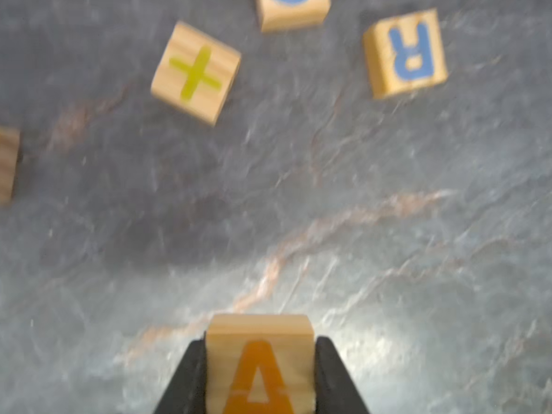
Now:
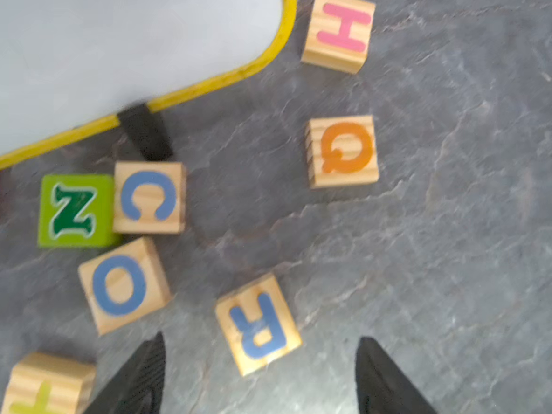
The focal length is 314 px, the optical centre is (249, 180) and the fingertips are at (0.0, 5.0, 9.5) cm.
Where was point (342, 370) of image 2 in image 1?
[459, 132]
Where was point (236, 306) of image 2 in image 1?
[395, 29]
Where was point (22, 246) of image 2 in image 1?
out of view
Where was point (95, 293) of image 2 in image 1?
out of view
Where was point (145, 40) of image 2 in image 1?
out of view
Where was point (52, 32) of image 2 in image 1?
out of view
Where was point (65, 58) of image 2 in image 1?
out of view
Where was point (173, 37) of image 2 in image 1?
out of view
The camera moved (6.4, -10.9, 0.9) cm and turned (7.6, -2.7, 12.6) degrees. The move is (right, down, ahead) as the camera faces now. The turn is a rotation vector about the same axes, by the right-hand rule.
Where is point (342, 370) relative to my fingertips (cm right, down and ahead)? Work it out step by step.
In image 1: (459, 132)
Lens distortion: small
With the camera's turn undone = (459, 132) rotated by (-7.6, 2.7, -12.6) degrees = (465, 126)
Parallax in y = 126 - 370 = -244 px
Pixels from centre = 126 - 180 = -54 px
Depth = (focal length * move down - pixels from centre * move ahead) / parallax = (314 * (-10.9) - (-54) * 0.9) / (-244) = (-3422.6 - (-48.6)) / (-244) = -3374 / (-244) = 13.8 cm
Right of the camera ≈ 4.1 cm
Down from the camera ≈ 7.8 cm
Offset = (right, down, depth) - fingertips = (4.1, 7.8, 13.8) - (0.0, 5.0, 9.5) = (4.1, 2.8, 4.3) cm
Is that point where the fingertips would close? no
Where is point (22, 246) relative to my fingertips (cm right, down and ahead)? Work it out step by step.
In image 1: out of view, so can't triangulate
Depth ≈ 15.0 cm
Right of the camera ≈ -10.9 cm
Down from the camera ≈ 3.0 cm
Offset = (right, down, depth) - fingertips = (-10.9, 3.0, 15.0) - (0.0, 5.0, 9.5) = (-10.9, -2.0, 5.5) cm
Is that point where the fingertips would close? no
